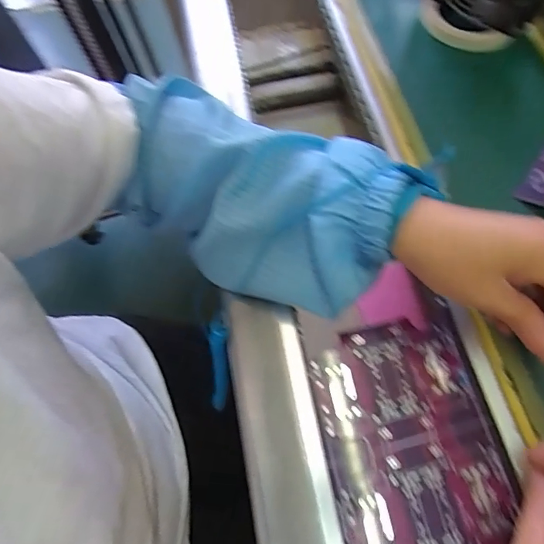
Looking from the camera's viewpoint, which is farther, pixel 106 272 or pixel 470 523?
pixel 106 272

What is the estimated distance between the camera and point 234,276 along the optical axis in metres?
0.322

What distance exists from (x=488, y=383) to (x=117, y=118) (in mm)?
311

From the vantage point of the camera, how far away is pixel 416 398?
0.303m

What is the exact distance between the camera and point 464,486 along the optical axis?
279mm

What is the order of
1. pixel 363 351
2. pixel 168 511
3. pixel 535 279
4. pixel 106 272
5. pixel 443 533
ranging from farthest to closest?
pixel 106 272 > pixel 168 511 > pixel 363 351 > pixel 443 533 > pixel 535 279

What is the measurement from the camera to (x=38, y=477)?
0.254m

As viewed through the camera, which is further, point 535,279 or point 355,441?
point 355,441

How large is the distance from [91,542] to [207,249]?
0.181m

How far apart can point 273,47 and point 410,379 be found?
498 millimetres

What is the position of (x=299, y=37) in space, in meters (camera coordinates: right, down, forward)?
(0.039, -0.321, 0.592)

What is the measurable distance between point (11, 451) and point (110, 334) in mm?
242

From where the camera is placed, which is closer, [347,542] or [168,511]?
[347,542]

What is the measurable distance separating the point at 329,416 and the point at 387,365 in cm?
5.3

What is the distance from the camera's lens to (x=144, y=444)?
0.418m

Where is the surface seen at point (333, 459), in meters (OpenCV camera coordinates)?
(0.041, 0.120, 0.296)

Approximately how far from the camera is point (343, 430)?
0.986 ft

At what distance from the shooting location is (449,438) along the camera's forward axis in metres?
0.289

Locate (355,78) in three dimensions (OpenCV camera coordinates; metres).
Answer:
(0.084, -0.193, 0.428)

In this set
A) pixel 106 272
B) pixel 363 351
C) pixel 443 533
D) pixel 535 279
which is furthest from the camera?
pixel 106 272

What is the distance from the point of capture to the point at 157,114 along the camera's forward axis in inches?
12.72

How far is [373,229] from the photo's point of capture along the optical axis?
0.254 metres

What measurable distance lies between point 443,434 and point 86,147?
0.965 ft
